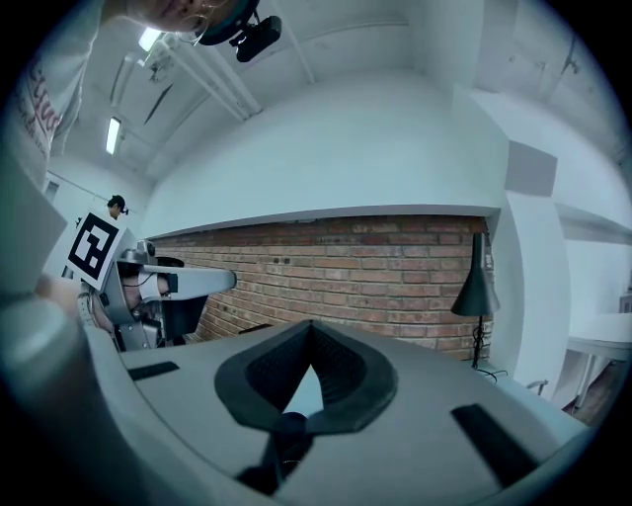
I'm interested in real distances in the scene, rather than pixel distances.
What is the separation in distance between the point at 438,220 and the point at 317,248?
0.62 metres

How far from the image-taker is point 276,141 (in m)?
0.92

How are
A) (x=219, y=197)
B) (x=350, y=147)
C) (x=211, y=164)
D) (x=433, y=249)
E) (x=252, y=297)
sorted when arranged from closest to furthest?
(x=433, y=249) → (x=350, y=147) → (x=252, y=297) → (x=219, y=197) → (x=211, y=164)

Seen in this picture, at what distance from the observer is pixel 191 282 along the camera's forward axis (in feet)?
0.42

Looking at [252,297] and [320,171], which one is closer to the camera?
[320,171]

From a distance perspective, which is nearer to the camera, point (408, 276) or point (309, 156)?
point (408, 276)

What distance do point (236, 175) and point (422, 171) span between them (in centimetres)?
119.4

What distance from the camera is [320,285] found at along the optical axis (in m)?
0.72

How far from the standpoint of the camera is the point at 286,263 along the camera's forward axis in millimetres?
814

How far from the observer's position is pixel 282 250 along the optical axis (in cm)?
84.1

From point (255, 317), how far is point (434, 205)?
106.3 centimetres

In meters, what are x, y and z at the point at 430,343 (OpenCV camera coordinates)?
(0.491, 0.396, 0.485)

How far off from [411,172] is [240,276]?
1116mm

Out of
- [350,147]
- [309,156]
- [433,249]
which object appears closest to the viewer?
[433,249]

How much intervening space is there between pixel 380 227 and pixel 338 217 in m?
0.22

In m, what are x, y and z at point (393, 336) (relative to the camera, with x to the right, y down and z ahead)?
(0.337, 0.370, 0.551)

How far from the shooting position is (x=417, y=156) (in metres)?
0.55

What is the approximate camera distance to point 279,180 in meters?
0.80

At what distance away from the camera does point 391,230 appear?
0.66 meters

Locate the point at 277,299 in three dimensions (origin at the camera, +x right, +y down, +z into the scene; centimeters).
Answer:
(-20.5, 26.8, 78.1)

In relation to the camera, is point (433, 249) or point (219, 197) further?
point (219, 197)

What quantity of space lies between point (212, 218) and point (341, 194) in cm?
94.1

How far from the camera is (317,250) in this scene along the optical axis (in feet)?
2.52
